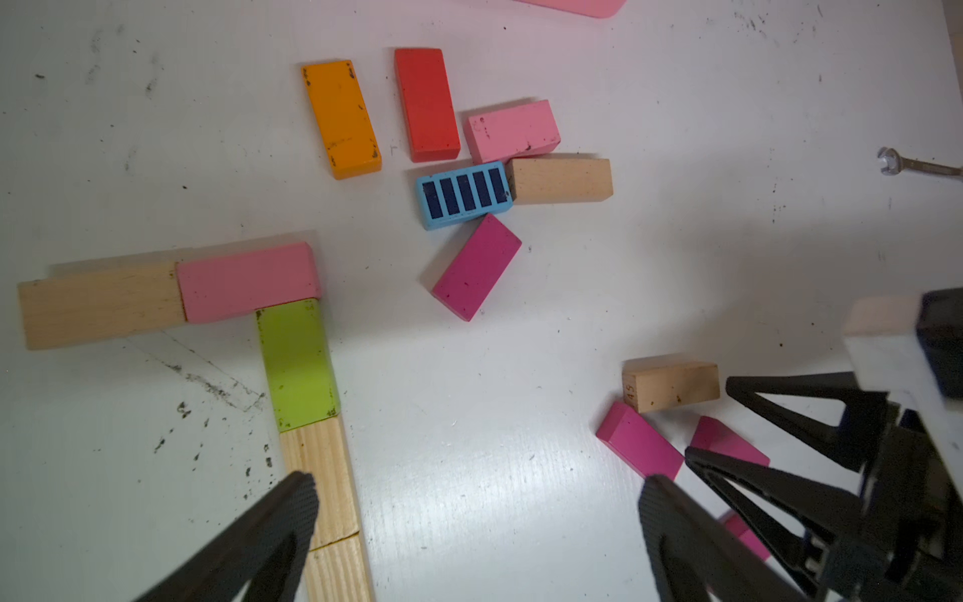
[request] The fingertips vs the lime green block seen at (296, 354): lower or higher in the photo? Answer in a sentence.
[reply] In the photo, the fingertips appear lower than the lime green block seen at (296, 354).
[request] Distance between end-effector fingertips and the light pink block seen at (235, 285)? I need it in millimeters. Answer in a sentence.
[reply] Measured from the fingertips, the light pink block seen at (235, 285) is 155 millimeters away.
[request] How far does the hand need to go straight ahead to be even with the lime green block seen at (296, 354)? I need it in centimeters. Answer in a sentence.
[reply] Only counting the approach direction, the lime green block seen at (296, 354) is forward of the fingertip plane by 8.1 centimeters.
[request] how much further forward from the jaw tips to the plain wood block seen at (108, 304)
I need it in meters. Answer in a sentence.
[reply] Looking down the gripper's axis, the fingertips are behind the plain wood block seen at (108, 304) by 0.076 meters.
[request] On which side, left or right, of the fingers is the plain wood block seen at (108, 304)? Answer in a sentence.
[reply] Measured against the claw, the plain wood block seen at (108, 304) lies left.
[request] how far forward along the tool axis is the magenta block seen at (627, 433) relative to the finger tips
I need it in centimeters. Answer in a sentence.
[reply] The forward offset of the magenta block seen at (627, 433) from the gripper's fingertips along the approach axis is 10.0 centimeters.
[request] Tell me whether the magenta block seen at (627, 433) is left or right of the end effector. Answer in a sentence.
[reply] To bring the tool in line with the magenta block seen at (627, 433), nudge it right.
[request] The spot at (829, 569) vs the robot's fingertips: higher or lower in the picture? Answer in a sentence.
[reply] The spot at (829, 569) is lower in the picture.
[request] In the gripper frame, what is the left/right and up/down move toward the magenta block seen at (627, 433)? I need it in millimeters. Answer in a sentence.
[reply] Aligning the claw with the magenta block seen at (627, 433) in the end effector's frame takes 98 millimeters right and 88 millimeters down.
